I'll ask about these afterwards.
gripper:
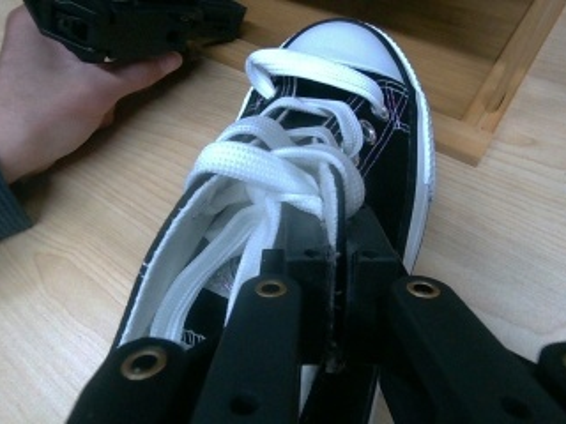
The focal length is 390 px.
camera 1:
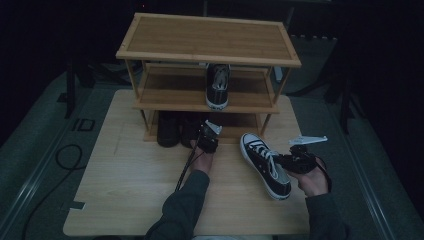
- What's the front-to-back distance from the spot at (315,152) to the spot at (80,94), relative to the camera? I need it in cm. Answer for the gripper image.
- 12.4 centimetres
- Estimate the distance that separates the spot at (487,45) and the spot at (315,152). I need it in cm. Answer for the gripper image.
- 22.6 centimetres
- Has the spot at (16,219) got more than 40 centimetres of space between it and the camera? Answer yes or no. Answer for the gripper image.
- no
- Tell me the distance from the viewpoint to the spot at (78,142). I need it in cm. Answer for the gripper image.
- 24.9 centimetres
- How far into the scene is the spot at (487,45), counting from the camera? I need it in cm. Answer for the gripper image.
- 26.3 centimetres
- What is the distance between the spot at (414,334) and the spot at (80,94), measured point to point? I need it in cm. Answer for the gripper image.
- 24.1 centimetres
